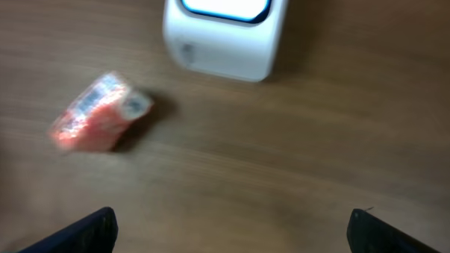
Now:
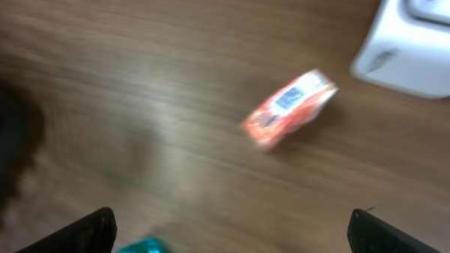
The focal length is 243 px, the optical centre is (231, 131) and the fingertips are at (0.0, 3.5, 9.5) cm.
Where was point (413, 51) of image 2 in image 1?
[205, 42]
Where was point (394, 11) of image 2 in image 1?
[176, 5]
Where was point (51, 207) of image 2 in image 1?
out of view
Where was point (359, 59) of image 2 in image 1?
[171, 52]
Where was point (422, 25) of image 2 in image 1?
[200, 18]
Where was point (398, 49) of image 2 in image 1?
[194, 41]
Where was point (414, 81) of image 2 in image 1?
[229, 69]
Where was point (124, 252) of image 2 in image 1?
out of view
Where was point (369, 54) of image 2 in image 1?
[175, 47]
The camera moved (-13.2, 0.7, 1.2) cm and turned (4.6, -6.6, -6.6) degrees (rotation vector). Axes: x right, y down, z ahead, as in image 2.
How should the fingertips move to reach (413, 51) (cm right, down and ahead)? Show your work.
In image 1: (205, 42)
Lens distortion: small
Without the rotation = (205, 42) rotated by (-4.6, 6.6, 6.6) degrees = (242, 63)
Parallax in x = 242 - 413 = -171 px
Pixels from centre = 242 - 231 = 11 px
Depth = (focal length × move right - pixels from centre × move ahead) / parallax = (243 × (-13.2) - 11 × 1.2) / (-171) = (-3207.6 - 13.2) / (-171) = -3220.8 / (-171) = 18.8 cm
Right of the camera ≈ 14.2 cm
Down from the camera ≈ -6.3 cm
Offset = (right, down, depth) - fingertips = (14.2, -6.3, 18.8) - (0.0, 3.5, 9.5) = (14.2, -9.8, 9.3) cm
Between the fingers? no
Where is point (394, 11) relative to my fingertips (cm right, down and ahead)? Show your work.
In image 1: (176, 5)
Lens distortion: small
Without the rotation = (176, 5) rotated by (-4.6, 6.6, 6.6) degrees = (219, 27)
Parallax in x = 219 - 394 = -175 px
Pixels from centre = 219 - 231 = -12 px
Depth = (focal length × move right - pixels from centre × move ahead) / parallax = (243 × (-13.2) - (-12) × 1.2) / (-175) = (-3207.6 - (-14.4)) / (-175) = -3193.2 / (-175) = 18.2 cm
Right of the camera ≈ 12.3 cm
Down from the camera ≈ -9.1 cm
Offset = (right, down, depth) - fingertips = (12.3, -9.1, 18.2) - (0.0, 3.5, 9.5) = (12.3, -12.6, 8.7) cm
Between the fingers? no
